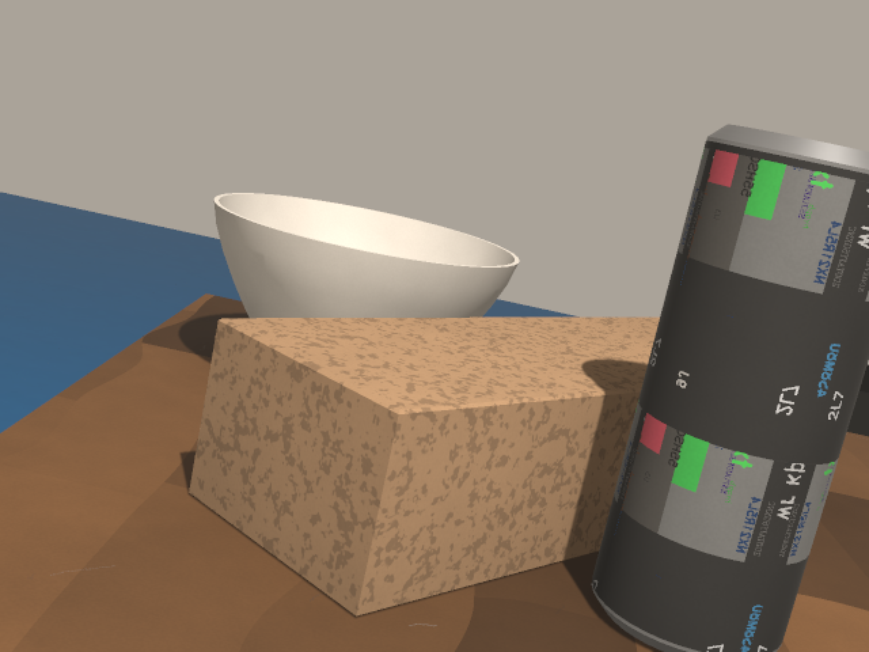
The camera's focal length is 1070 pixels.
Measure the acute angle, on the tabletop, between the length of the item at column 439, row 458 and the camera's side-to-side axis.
45 degrees
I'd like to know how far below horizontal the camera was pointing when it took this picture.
12 degrees
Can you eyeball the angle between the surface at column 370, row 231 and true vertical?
19 degrees
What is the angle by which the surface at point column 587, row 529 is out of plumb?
0 degrees
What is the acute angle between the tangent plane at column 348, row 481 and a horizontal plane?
90 degrees
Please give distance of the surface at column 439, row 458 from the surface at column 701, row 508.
7 centimeters
